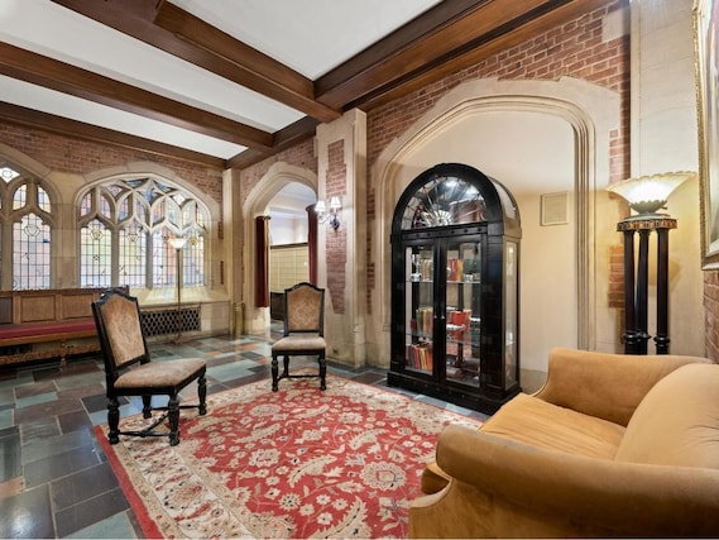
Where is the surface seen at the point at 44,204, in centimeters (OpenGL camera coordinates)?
(-511, 106, -503)

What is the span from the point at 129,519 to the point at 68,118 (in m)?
5.81

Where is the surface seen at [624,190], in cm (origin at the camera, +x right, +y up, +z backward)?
(186, 56, -237)

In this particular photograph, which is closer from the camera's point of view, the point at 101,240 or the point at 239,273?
the point at 101,240

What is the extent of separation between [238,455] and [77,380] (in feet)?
9.91

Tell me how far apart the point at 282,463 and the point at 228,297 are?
17.2ft

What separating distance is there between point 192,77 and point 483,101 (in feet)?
11.3

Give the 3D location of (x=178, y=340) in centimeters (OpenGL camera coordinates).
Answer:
(-342, -134, -597)

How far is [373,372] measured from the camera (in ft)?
14.2

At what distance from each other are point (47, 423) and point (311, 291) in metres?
2.82

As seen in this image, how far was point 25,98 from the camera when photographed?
4.19 meters

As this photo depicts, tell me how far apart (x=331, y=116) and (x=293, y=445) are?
161 inches

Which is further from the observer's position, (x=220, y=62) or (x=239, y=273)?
(x=239, y=273)

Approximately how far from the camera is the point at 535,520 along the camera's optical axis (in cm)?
97

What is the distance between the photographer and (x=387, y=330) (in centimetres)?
445

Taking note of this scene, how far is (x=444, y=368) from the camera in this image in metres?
3.42

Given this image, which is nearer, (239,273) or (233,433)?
(233,433)

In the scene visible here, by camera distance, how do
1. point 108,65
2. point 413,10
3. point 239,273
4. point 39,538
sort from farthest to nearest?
point 239,273 → point 108,65 → point 413,10 → point 39,538

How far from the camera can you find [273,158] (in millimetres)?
6158

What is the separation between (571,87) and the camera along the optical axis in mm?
3002

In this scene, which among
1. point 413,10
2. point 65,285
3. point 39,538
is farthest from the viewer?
point 65,285

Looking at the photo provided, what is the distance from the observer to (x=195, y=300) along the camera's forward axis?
6.45 m

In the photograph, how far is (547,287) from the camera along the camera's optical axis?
324 centimetres
